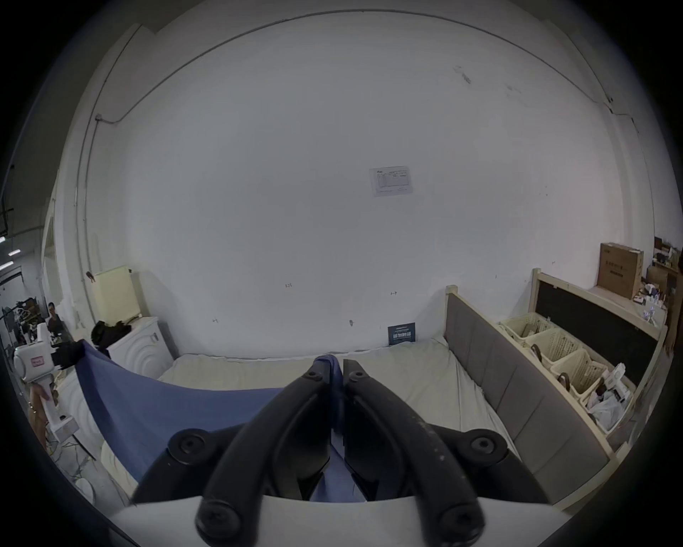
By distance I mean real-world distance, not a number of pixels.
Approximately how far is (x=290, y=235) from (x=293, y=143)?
548 mm

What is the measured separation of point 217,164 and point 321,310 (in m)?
1.166

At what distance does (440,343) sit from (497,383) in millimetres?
562

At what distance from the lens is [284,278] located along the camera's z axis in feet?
3.873

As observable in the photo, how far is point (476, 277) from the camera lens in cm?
111.9

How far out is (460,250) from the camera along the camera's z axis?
108.9cm

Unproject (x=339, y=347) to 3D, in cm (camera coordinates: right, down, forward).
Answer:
(-1.7, 47.5, 126.5)

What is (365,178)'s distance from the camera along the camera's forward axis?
102.7cm

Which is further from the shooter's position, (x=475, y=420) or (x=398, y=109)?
(x=398, y=109)

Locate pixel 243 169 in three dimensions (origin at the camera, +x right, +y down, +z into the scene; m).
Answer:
(-0.598, -0.637, 1.035)

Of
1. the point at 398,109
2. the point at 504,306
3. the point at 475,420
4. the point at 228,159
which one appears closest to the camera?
the point at 475,420

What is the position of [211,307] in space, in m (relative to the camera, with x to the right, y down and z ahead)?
(-0.946, 0.239, 1.260)

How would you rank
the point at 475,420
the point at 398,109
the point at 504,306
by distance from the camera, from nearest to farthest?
the point at 475,420 < the point at 398,109 < the point at 504,306

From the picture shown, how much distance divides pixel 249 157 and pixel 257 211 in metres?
0.351

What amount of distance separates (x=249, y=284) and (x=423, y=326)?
3.772ft

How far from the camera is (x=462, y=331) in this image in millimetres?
853

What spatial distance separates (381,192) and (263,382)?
4.087ft

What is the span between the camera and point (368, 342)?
1.250 m

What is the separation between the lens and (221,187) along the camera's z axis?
1064 millimetres

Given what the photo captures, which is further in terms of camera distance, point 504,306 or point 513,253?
point 504,306

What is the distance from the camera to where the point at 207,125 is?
37.47 inches

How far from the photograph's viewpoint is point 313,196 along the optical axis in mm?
1063
